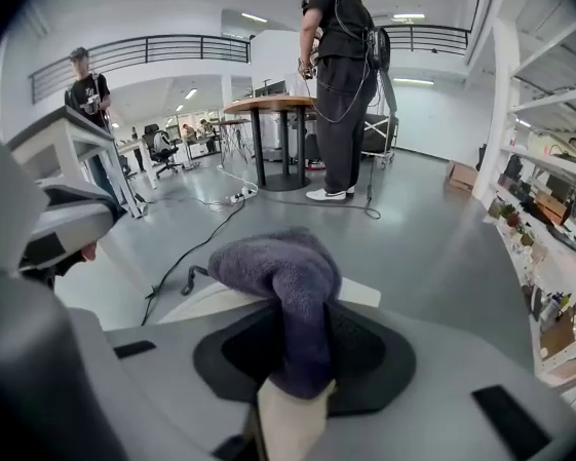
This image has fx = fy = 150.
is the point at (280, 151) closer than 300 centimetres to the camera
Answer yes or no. Yes
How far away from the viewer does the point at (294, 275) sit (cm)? That's 10.1 centimetres.
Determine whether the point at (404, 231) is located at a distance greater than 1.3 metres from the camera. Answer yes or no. No
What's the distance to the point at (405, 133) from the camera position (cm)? Maybe 342.7 centimetres.
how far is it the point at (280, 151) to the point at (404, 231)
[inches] About 81.3 inches, straight-line.
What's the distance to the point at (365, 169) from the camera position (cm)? Maybe 188.6 centimetres.
